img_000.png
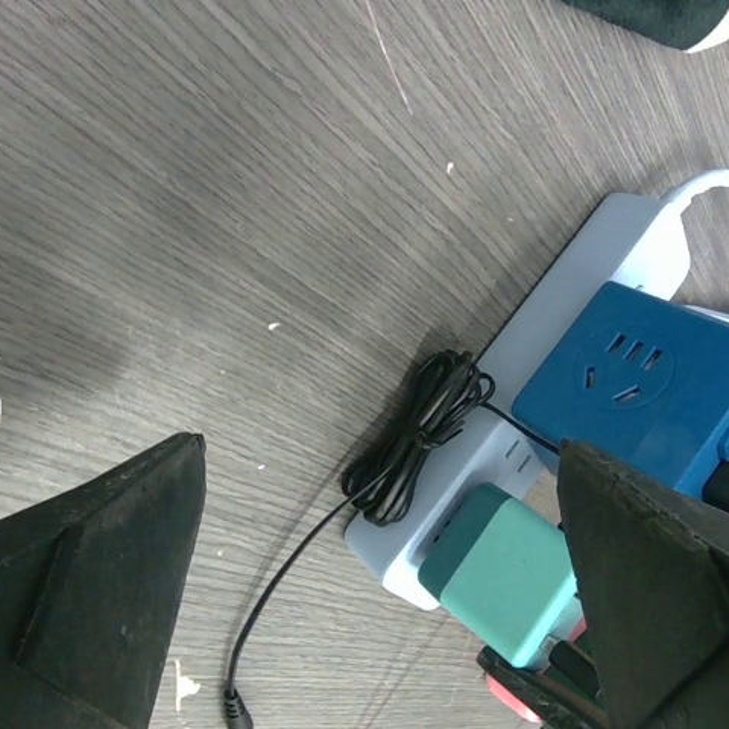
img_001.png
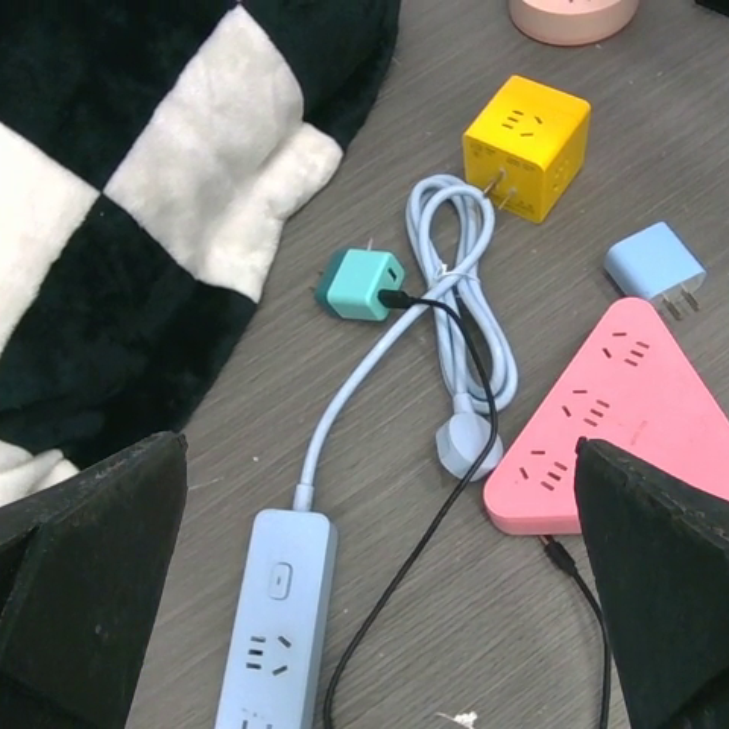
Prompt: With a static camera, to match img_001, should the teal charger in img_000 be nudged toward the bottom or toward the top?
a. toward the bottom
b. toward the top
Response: b.

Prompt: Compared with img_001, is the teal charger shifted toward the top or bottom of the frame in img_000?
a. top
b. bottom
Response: b.

